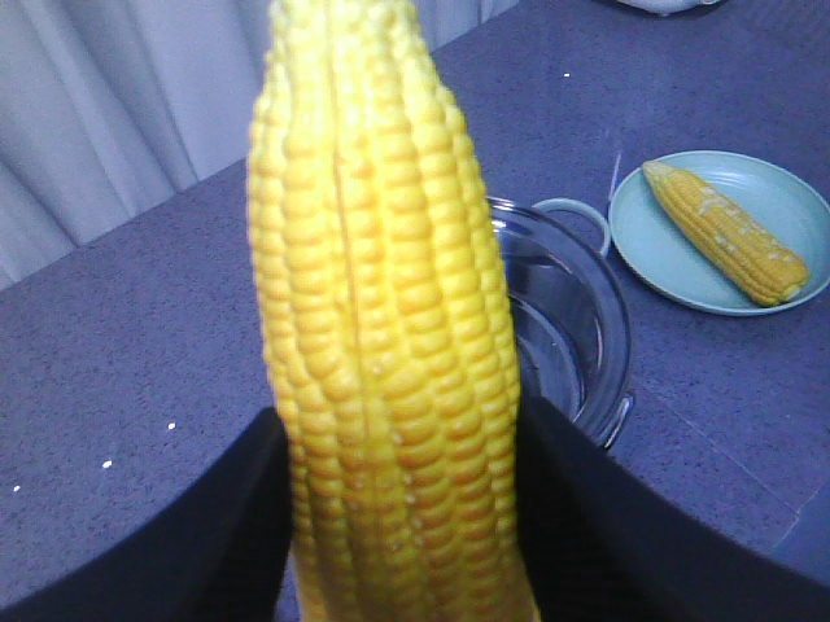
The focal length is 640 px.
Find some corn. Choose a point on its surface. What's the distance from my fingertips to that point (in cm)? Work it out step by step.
Where the fingertips would meet: pixel (401, 442), depth: about 12.0 cm
Corn: pixel (735, 242), depth: about 54.4 cm
Ahead = object depth - fingertip depth = 54.4 - 12.0 = 42.4 cm
Right of the fingertips: about 28.3 cm
Down from the fingertips: about -6.4 cm
Straight-line distance = sqrt(ahead^2 + right^2 + down^2) = sqrt(42.4^2 + 28.3^2 + (-6.4)^2) = 51.4 cm
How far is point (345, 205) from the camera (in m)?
0.097
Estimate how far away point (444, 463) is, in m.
0.096
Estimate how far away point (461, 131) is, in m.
0.104
